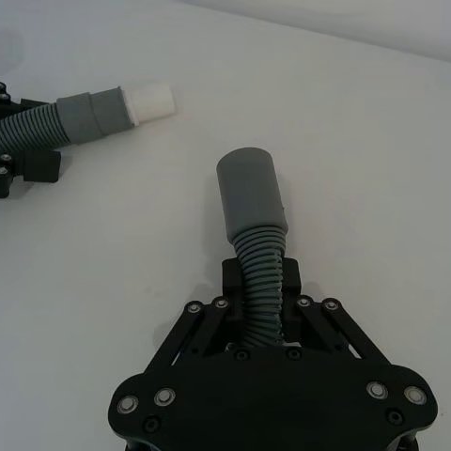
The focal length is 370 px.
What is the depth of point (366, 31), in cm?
24.9
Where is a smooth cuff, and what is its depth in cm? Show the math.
Pixel: (249, 188)
Edges: (221, 197), (278, 187)
Size in the image = sqrt((278 - 221)^2 + (197 - 187)^2) = 58 px
Real size: about 2.7 cm
Distance = focal length * real size / size in the image = 370 * 2.7 / 58 = 17.2 cm
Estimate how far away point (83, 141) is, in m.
0.196
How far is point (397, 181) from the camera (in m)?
0.180
